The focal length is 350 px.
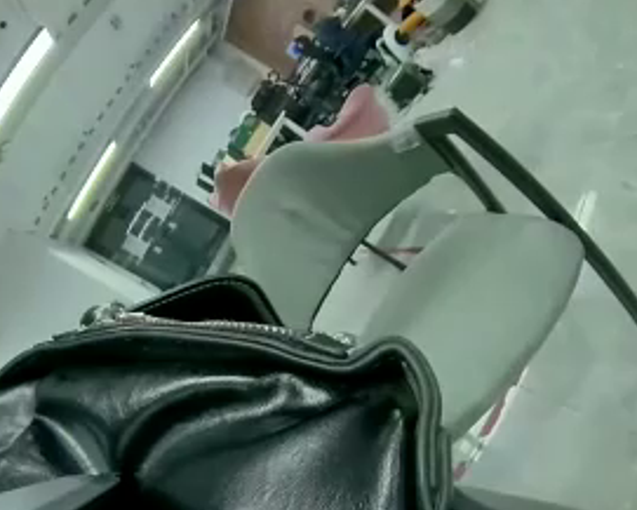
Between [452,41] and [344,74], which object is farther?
[344,74]

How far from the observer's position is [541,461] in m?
0.662

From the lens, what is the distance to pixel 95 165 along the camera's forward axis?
13.662ft

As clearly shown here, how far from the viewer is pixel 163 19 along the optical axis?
4114 millimetres

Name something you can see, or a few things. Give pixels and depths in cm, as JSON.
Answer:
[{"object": "chair", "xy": [454, 299], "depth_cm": 54.8}]

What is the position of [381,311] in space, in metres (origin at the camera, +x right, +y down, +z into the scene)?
(0.128, 0.110, 0.707)

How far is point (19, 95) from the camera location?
192.4cm

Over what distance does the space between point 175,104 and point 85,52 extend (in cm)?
234.5

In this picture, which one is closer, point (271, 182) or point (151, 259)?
point (271, 182)

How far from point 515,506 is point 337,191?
67.2cm

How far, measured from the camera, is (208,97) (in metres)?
5.491

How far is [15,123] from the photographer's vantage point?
228.8cm

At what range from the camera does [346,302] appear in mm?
1861

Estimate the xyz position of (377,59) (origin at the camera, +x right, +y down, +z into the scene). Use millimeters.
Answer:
(738, -2348, 4158)

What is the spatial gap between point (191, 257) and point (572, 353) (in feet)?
18.003

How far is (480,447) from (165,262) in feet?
18.009

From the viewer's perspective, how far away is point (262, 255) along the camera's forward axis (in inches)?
29.04
